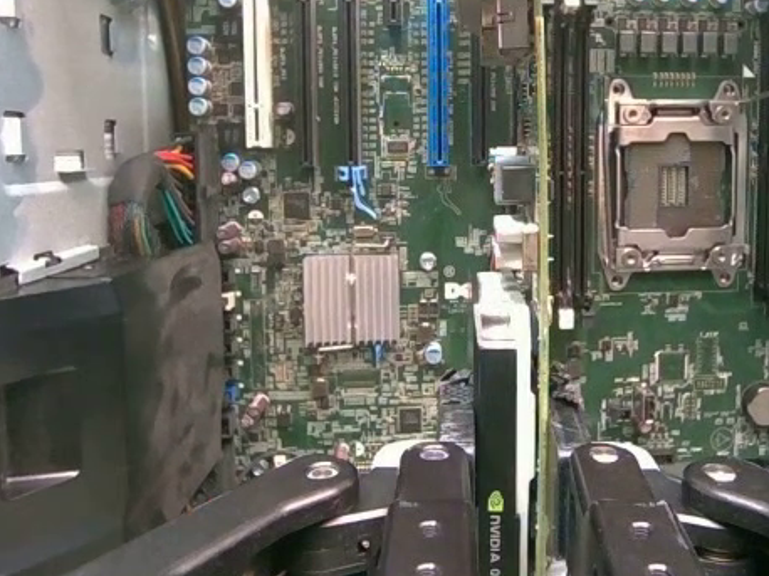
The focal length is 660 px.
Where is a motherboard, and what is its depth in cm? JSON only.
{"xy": [378, 146], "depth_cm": 31.4}
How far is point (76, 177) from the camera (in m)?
0.220
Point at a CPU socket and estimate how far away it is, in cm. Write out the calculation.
Position in the image: (672, 158)
Edges: (672, 99), (672, 271)
Apparent size = 271 - 99 = 172 px
Actual size ≈ 8.4 cm
Distance = focal length × actual size / apparent size = 660 × 8.4 / 172 = 32.2 cm
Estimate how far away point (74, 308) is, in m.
0.184
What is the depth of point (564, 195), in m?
0.320
